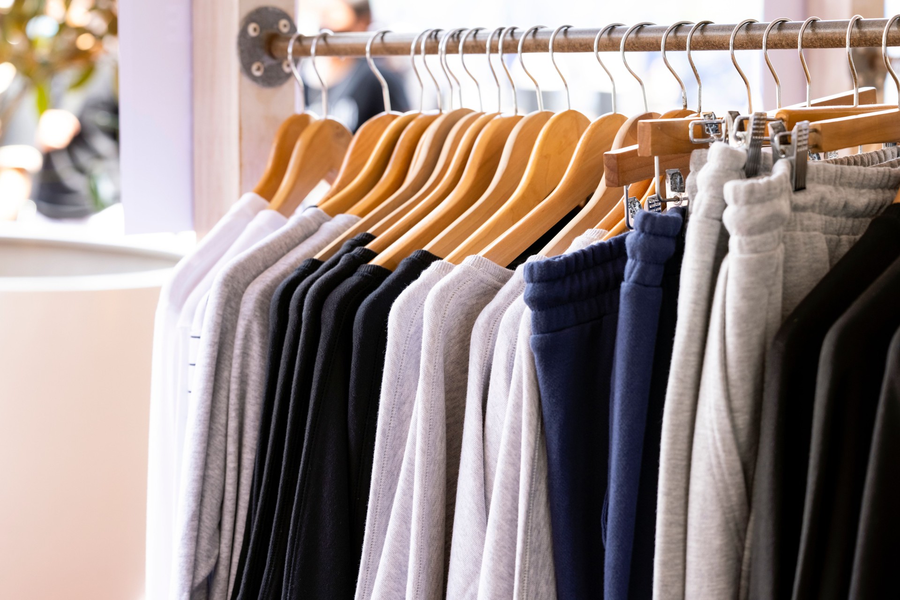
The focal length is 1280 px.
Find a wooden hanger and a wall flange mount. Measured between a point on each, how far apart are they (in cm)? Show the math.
Wooden hanger: pixel (566, 188), depth ≈ 141.7 cm
Wall flange mount: pixel (260, 43), depth ≈ 184.8 cm
Gap across the image ≈ 47.3 cm
Depth gap = 184.8 - 141.7 = 43.1 cm
Distance = √(gap across the image² + depth gap²) = √(47.3² + 43.1²) = 64.0 cm
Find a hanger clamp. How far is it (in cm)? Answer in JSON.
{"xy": [794, 151], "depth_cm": 110.3}
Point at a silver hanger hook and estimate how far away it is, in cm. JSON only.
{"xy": [738, 66], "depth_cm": 144.0}
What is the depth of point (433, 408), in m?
1.263
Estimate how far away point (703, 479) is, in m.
1.062
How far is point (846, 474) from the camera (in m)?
1.008
